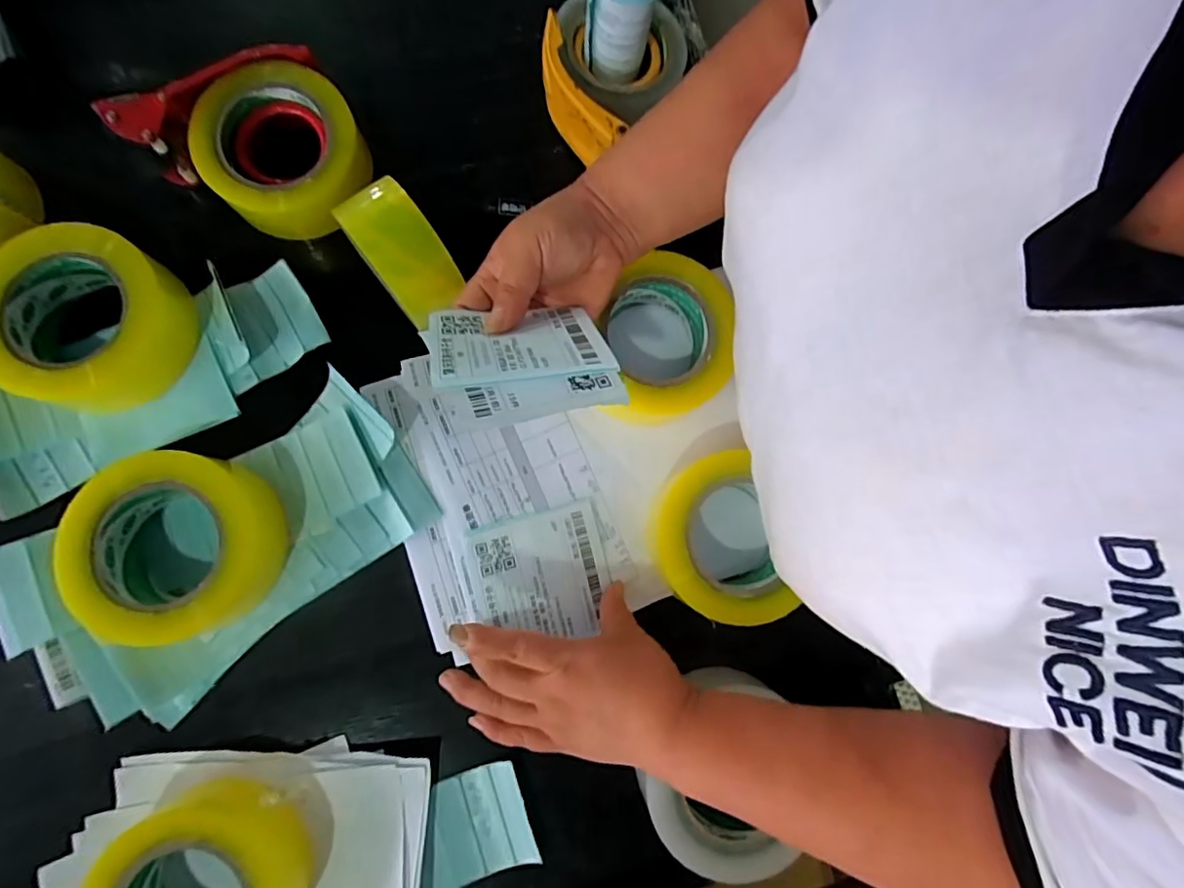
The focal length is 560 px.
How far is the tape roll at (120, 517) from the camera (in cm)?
39.2
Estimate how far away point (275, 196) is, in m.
0.415
